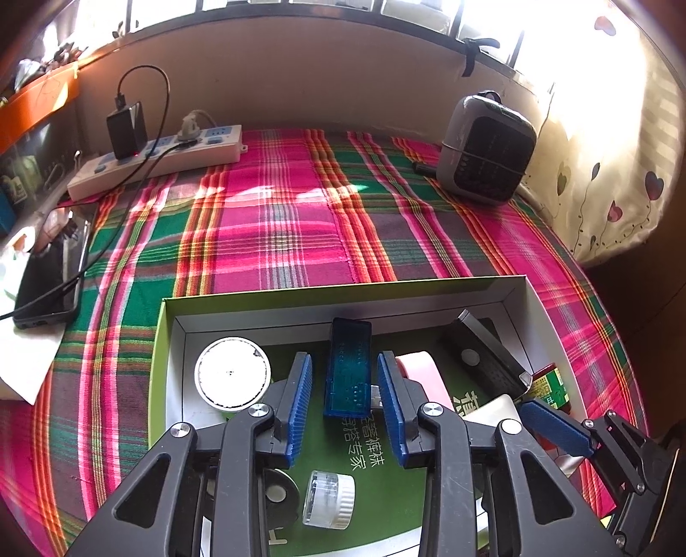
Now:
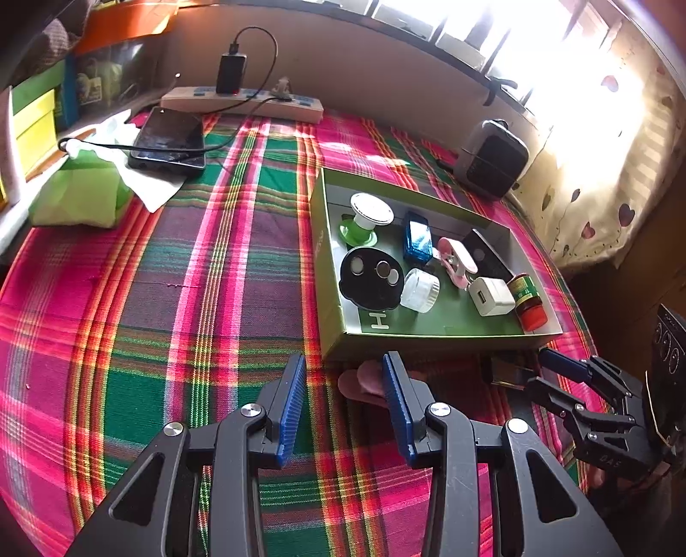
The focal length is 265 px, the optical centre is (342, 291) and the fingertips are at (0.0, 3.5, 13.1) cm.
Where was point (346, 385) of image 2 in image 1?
out of view
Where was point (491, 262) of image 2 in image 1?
[491, 366]
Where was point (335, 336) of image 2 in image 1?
out of view
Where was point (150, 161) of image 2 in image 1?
[27, 320]
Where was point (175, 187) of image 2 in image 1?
[57, 341]
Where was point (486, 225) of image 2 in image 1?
[487, 285]
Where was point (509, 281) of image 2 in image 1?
[520, 395]
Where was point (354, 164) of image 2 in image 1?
[265, 227]
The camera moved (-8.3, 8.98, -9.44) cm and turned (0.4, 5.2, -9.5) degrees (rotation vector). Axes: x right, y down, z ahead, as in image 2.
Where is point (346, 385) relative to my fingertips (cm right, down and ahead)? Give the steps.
Match in image 1: out of view, so can't triangulate
Depth by eye ≈ 13.2 cm
Right of the camera ≈ 0.2 cm
Down from the camera ≈ 4.9 cm
Offset = (right, down, depth) - fingertips = (0.2, 4.9, 13.2) - (0.0, 3.5, 13.1) = (0.2, 1.4, 0.1) cm
If I closed now, would that point be between the fingertips? maybe
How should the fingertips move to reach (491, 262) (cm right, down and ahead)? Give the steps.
Match in image 1: (491, 366)
Lens distortion: too large to triangulate
Depth by eye ≈ 23.6 cm
Right of the camera ≈ 15.1 cm
Down from the camera ≈ -3.0 cm
Offset = (right, down, depth) - fingertips = (15.1, -3.0, 23.6) - (0.0, 3.5, 13.1) = (15.1, -6.5, 10.5) cm
If I closed now, would that point be between the fingertips? no
